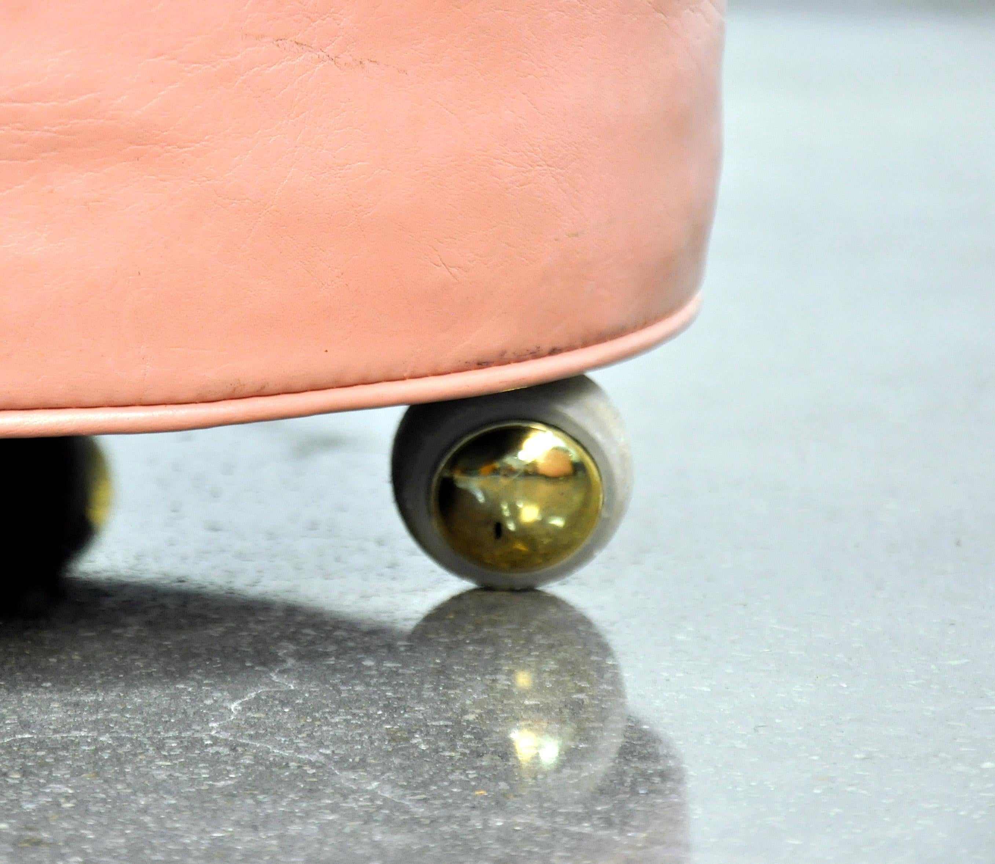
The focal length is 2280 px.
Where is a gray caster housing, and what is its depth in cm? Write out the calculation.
Location: (514, 481)
Opposite edges: (396, 499), (631, 463)
Apparent size = √((631 − 396)² + (499 − 463)²) = 238 px
Actual size ≈ 5.0 cm
Depth = focal length × actual size ÷ apparent size = 2280 × 5.0 ÷ 238 = 47.9 cm
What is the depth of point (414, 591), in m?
0.49
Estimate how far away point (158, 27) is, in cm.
41.0
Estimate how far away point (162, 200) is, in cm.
41.6
